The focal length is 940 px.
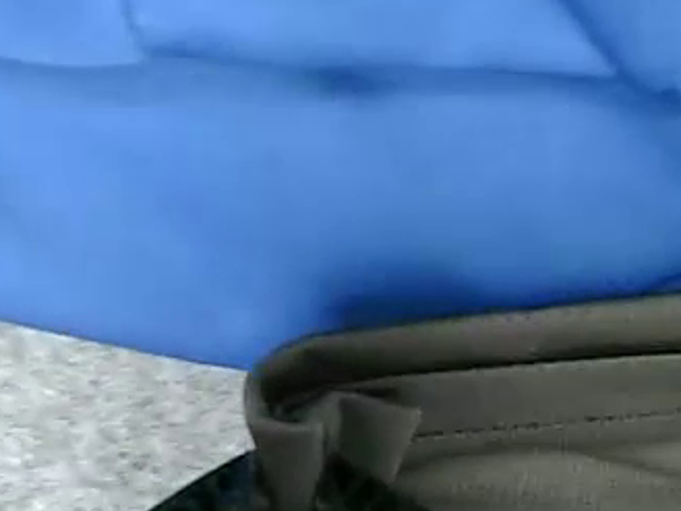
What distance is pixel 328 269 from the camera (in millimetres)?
135

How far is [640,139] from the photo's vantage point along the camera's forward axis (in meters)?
0.123

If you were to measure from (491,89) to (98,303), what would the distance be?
6.3 centimetres

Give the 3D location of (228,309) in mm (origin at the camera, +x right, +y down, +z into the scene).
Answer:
(-16, 8, 138)

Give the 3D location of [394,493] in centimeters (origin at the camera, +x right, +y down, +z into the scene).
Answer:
(0.7, 2.9, 11.4)

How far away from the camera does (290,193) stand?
0.129 m

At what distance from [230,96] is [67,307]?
4.1 centimetres

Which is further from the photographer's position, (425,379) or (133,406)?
(133,406)

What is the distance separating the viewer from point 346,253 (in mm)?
134

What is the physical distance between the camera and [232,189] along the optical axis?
129mm

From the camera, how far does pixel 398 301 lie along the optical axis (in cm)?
13.6

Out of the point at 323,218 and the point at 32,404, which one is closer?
the point at 323,218

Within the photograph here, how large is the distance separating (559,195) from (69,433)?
0.094m

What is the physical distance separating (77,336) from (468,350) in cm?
5.8

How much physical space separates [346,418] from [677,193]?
5.3cm

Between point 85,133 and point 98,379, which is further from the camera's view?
point 98,379

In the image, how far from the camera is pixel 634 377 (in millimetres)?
134

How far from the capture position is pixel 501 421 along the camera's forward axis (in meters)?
0.136

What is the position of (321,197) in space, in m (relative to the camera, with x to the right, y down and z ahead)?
(-0.003, -0.008, 0.130)

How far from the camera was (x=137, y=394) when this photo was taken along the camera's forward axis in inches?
6.32
